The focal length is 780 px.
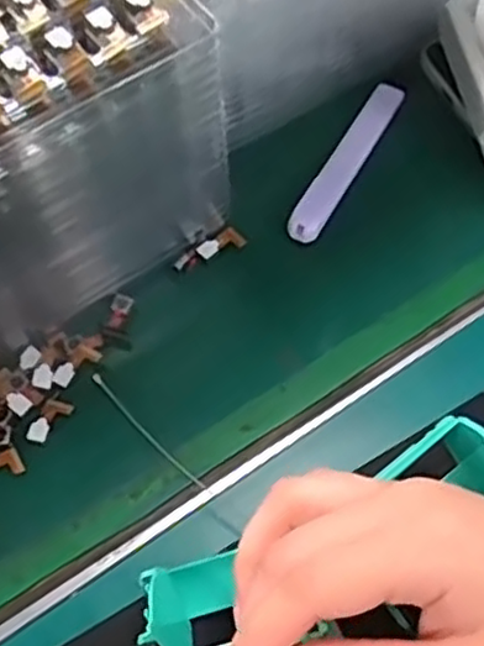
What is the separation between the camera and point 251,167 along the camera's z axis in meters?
0.418

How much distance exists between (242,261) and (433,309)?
0.318ft

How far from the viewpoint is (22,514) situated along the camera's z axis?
32.9 cm

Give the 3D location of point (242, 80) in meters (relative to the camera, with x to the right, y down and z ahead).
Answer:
(0.001, -0.120, 0.427)

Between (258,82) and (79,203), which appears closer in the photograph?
(79,203)

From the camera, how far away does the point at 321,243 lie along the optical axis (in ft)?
1.318

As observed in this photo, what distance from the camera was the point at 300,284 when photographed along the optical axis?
39.5 centimetres

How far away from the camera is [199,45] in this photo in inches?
12.66

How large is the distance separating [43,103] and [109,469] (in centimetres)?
14.8

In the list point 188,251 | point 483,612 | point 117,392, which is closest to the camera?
point 483,612

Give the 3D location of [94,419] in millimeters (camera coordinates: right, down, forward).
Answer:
(-66, 44, 352)

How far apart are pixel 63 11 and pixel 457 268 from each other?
21.2 centimetres

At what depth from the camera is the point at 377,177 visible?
0.424 m

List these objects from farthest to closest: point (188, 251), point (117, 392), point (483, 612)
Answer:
point (188, 251) > point (117, 392) > point (483, 612)

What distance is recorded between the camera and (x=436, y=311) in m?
0.388

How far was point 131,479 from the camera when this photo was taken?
0.338 meters

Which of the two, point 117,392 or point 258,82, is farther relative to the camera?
point 258,82

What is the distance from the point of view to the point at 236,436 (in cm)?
34.9

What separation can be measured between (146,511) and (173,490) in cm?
1.5

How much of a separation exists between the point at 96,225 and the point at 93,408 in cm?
8.9

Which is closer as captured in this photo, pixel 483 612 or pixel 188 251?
pixel 483 612

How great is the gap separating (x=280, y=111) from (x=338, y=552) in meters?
0.304

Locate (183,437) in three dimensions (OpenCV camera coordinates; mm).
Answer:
(-26, 52, 347)
